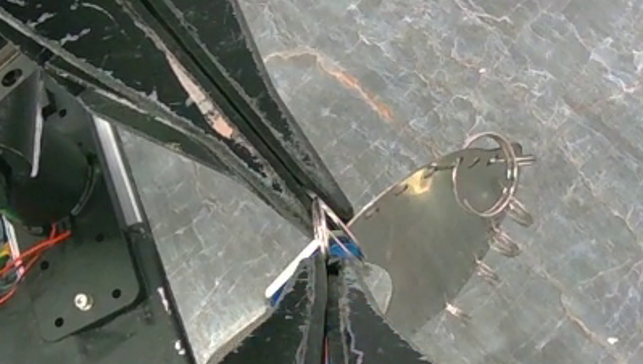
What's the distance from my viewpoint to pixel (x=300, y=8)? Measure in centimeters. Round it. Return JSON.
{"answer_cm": 48}
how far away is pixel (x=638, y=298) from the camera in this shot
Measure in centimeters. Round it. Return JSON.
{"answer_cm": 36}
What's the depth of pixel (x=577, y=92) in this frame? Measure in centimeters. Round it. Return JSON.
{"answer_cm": 41}
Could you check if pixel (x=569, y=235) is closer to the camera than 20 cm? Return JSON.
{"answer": false}
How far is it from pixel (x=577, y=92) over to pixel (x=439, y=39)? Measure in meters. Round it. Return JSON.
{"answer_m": 0.09}
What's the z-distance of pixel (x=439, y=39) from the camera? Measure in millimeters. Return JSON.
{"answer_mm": 442}
